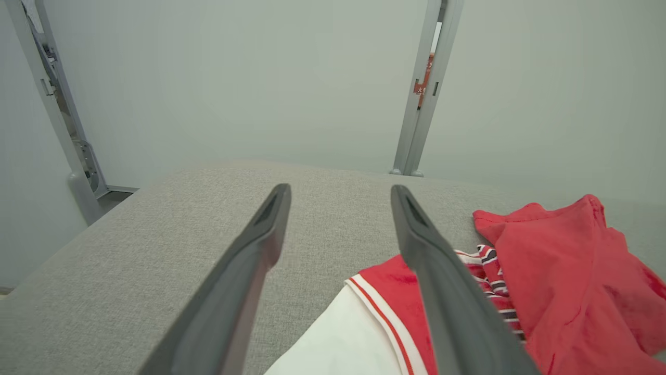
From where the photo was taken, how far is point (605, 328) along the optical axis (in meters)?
0.159

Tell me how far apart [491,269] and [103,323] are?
1.103ft

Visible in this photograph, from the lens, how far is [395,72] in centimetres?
64.8

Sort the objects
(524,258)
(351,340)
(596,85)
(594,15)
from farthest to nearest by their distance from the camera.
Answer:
(596,85) → (594,15) → (524,258) → (351,340)

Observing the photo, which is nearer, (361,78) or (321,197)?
(321,197)

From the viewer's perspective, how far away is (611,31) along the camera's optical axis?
1.883 ft

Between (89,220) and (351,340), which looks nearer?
(351,340)

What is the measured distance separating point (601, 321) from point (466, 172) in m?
0.659

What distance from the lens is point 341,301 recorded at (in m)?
0.221

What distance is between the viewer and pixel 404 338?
0.194 meters

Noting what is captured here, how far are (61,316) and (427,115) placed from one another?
758mm

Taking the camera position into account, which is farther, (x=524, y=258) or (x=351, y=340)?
(x=524, y=258)

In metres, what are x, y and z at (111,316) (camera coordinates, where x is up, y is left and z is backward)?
(-0.112, 0.182, -0.198)

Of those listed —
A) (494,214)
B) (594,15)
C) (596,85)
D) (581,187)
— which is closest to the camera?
(494,214)

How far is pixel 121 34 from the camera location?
62.2cm

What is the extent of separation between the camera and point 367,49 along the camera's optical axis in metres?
0.624

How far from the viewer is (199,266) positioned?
245mm

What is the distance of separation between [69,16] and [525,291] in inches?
41.36

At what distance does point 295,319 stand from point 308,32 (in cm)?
62.3

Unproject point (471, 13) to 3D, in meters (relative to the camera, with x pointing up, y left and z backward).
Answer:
(0.389, -0.325, -0.580)

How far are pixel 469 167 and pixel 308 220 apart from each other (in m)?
0.635

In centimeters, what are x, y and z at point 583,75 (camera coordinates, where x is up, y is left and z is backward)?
(27.0, -64.8, -62.5)

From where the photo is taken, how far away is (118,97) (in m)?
0.700
